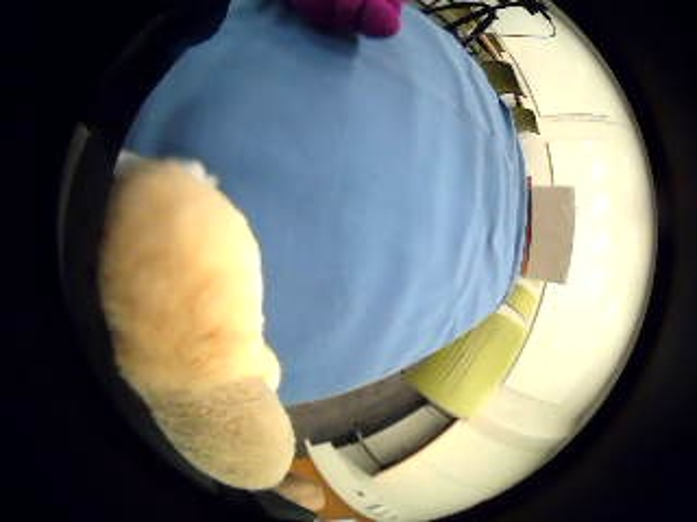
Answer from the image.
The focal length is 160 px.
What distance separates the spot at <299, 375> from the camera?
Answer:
7.4 centimeters
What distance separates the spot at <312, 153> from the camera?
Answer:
5.8 centimeters
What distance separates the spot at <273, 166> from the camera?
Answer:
5.3 centimeters
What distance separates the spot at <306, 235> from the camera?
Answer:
6.4 centimeters
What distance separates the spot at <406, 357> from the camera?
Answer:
11.0 centimeters
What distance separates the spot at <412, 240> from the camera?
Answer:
8.8 centimeters
